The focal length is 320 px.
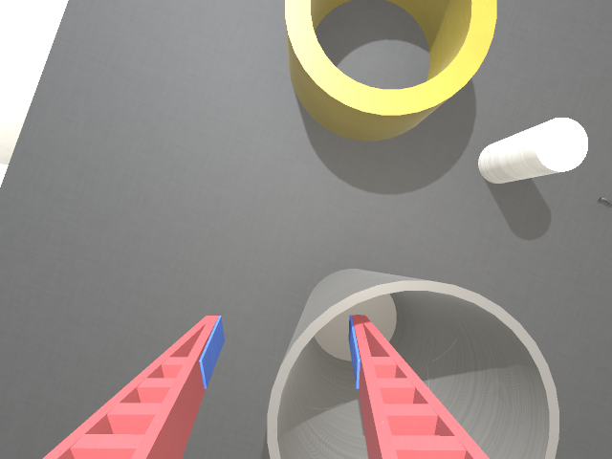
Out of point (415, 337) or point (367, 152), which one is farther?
point (367, 152)

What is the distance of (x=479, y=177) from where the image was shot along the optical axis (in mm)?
200

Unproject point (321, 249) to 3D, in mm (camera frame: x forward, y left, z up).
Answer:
(199, -10, -12)

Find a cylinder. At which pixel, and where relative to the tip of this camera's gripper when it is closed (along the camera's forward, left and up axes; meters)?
[535, 152], offset (0.044, -0.117, 0.070)

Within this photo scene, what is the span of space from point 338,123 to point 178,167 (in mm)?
101

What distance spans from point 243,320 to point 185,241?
6.1 cm

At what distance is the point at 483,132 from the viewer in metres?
0.20

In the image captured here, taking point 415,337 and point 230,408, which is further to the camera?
point 230,408

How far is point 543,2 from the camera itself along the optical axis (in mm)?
198

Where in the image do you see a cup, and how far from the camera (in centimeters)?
(436, 345), 15.2 centimeters

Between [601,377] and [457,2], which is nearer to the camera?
[457,2]

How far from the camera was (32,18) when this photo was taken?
3.635ft

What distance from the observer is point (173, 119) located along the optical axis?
0.20 meters

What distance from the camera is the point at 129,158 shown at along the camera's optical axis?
0.640 ft

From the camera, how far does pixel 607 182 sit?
20.1 cm

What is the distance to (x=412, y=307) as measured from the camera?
0.17 m

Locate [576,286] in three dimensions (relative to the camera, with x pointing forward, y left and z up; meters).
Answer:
(0.203, -0.172, -0.036)

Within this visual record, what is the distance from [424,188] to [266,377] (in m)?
0.15

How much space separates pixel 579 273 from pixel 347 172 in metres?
0.16
